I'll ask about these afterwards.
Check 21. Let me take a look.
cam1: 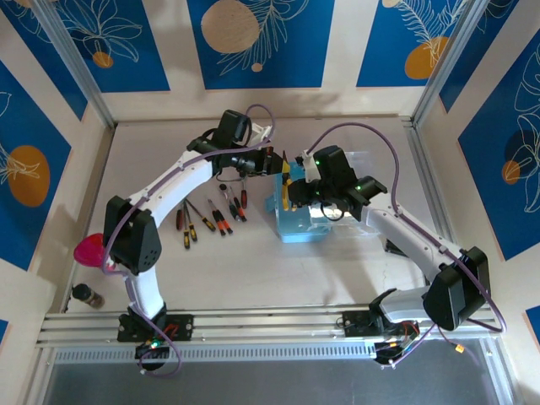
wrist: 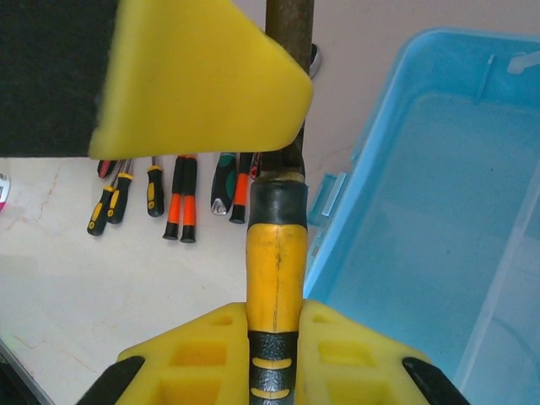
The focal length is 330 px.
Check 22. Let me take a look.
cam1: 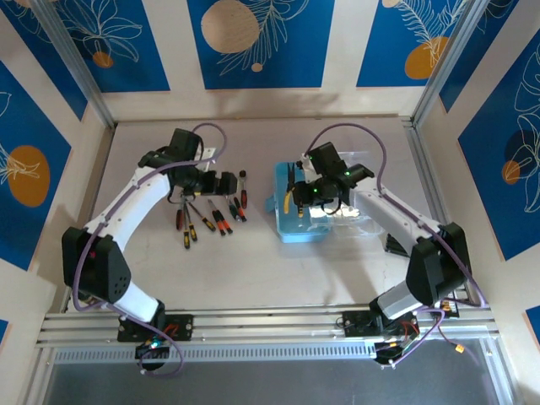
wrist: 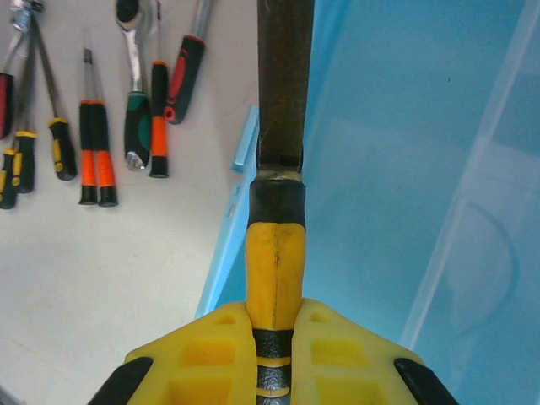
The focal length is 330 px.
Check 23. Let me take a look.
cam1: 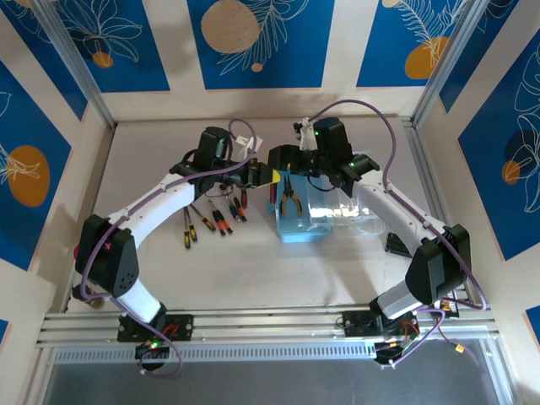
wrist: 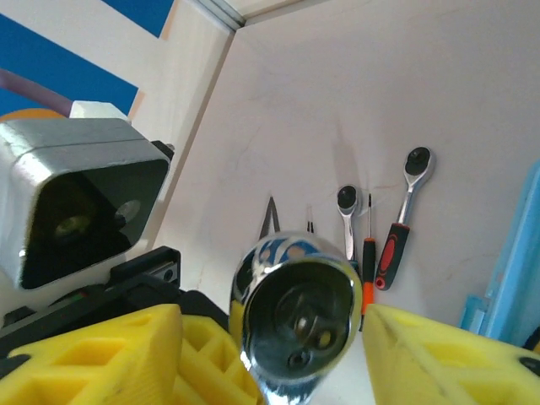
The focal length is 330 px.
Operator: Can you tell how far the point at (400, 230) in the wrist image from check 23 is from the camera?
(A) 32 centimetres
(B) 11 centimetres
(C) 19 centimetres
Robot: A
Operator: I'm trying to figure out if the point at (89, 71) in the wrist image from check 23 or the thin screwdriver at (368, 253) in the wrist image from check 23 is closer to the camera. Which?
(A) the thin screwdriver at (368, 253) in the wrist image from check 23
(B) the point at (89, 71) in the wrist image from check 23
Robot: A
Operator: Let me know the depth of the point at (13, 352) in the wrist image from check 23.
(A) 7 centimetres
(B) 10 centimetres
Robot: A
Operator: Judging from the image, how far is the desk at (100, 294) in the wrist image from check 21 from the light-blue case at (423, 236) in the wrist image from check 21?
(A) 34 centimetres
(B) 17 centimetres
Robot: A
